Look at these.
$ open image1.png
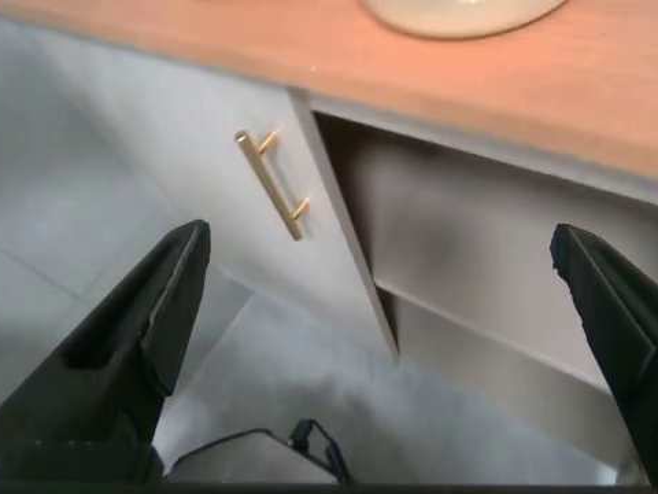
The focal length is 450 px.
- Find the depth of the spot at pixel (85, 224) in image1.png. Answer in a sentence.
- As far as I can tell, the spot at pixel (85, 224) in image1.png is 72.2 centimetres from the camera.
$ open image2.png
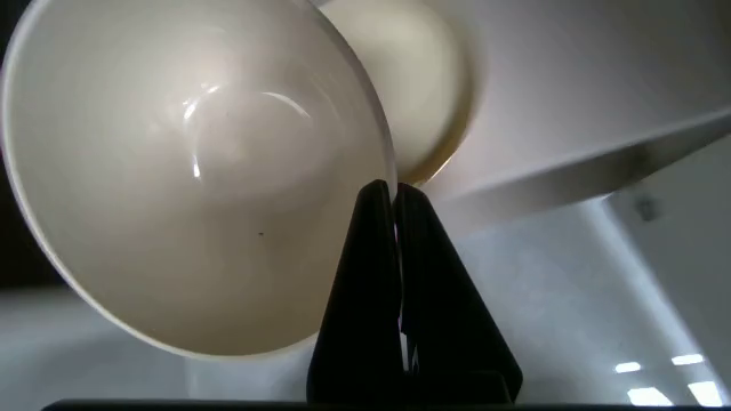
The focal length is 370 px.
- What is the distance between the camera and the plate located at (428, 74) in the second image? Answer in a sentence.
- The plate located at (428, 74) in the second image appears at a camera distance of 25.9 centimetres.
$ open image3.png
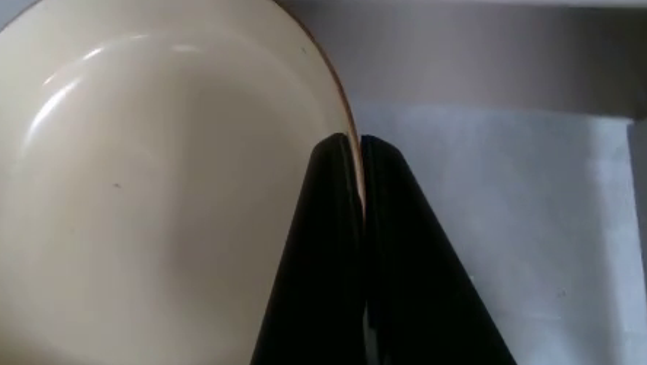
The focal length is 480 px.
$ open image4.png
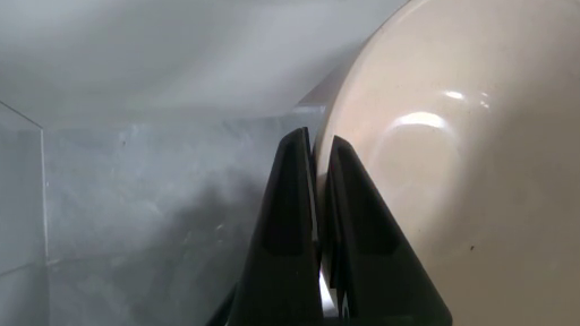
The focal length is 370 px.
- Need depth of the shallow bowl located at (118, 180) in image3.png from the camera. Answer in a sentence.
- Measured from the camera, the shallow bowl located at (118, 180) in image3.png is 16.5 centimetres away.
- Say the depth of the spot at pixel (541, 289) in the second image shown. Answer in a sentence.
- The depth of the spot at pixel (541, 289) in the second image shown is 57.3 centimetres.
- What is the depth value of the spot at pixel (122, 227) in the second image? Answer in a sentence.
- The range from the camera to the spot at pixel (122, 227) in the second image is 16.8 centimetres.
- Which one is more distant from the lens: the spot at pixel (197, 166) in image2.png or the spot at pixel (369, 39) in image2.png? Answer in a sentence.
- From the camera's viewpoint, the farther of the spot at pixel (197, 166) in image2.png and the spot at pixel (369, 39) in image2.png is the spot at pixel (369, 39) in image2.png.
